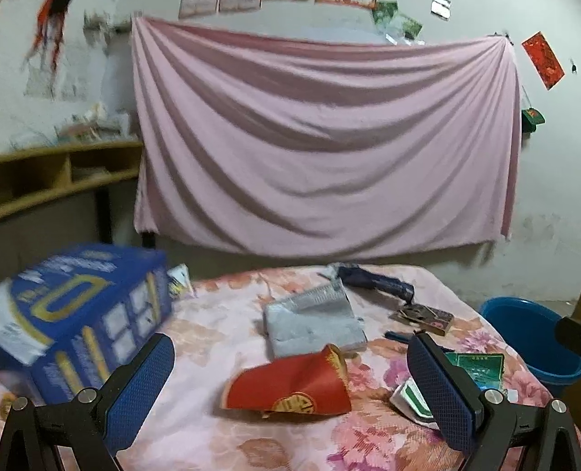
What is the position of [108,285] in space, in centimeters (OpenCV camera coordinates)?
(-14.1, 3.7, 18.0)

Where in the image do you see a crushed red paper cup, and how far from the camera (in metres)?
(290, 386), 0.150 metres

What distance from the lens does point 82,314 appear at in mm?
142

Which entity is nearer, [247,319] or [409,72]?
[247,319]

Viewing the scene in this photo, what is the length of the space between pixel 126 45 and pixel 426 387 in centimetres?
162.7

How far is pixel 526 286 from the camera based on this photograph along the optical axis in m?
1.271

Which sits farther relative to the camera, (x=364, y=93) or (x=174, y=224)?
(x=174, y=224)

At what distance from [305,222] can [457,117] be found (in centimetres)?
85.3

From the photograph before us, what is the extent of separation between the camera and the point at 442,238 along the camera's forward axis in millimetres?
1143

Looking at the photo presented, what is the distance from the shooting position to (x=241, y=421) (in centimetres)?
15.7

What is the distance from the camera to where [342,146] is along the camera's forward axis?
1.085 m

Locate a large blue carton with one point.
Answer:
(68, 319)

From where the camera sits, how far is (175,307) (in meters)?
0.286

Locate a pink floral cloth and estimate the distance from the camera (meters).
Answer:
(205, 458), 0.124 meters

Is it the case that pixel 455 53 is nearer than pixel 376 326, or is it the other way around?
pixel 376 326

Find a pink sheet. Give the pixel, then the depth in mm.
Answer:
(323, 142), 1077 mm

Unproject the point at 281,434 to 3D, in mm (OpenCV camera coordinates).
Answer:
(-6, 130, 149)

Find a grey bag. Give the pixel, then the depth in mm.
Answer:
(313, 322), 239 mm

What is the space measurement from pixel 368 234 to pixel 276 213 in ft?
1.275

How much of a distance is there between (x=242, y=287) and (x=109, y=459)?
0.324 m

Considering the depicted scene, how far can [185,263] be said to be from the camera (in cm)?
130.5

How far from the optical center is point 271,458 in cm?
13.1
